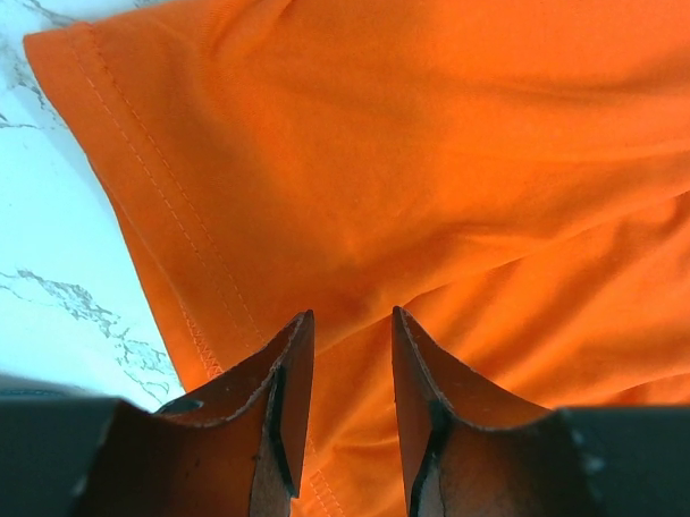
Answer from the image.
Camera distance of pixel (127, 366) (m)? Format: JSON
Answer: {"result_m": 0.169}
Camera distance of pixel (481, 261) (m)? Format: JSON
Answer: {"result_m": 0.172}
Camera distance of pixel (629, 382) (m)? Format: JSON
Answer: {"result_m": 0.198}
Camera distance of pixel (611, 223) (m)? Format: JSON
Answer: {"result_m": 0.176}
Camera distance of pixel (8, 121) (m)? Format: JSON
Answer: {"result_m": 0.134}
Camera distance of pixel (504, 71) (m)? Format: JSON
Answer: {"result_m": 0.145}
